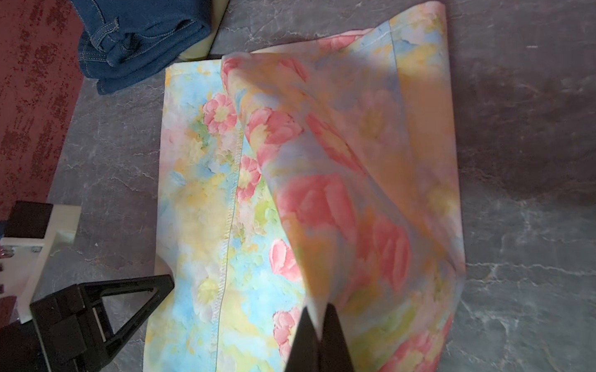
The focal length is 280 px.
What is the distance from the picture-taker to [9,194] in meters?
0.479

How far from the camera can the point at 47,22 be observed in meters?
0.458

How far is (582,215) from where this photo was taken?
166 mm

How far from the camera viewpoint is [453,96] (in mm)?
205

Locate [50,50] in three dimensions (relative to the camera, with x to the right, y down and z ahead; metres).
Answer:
(-0.408, -0.210, 0.471)

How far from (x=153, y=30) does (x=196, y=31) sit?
51 millimetres

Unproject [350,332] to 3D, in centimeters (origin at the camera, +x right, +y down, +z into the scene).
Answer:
(2.1, 5.4, 11.4)

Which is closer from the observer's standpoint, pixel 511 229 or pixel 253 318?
pixel 511 229

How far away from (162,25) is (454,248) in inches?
13.89

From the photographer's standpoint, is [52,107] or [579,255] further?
[52,107]

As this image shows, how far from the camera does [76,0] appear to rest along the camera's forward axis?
13.78 inches

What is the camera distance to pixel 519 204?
18.1 centimetres

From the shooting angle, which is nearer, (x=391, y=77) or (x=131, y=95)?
(x=391, y=77)

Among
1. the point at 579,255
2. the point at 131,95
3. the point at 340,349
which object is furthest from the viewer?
the point at 131,95

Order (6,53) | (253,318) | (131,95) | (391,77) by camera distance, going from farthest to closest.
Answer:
(6,53)
(131,95)
(253,318)
(391,77)

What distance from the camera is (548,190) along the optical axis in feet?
0.572

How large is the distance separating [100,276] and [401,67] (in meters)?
0.422

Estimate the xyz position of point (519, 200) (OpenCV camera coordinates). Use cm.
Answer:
(15.1, 0.9, 18.1)

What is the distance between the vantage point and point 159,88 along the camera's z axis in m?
0.370

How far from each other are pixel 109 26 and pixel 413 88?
14.32 inches

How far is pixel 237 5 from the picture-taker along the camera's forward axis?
1.056 ft

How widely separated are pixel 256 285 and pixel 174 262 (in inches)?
4.38

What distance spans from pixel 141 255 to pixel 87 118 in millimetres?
237
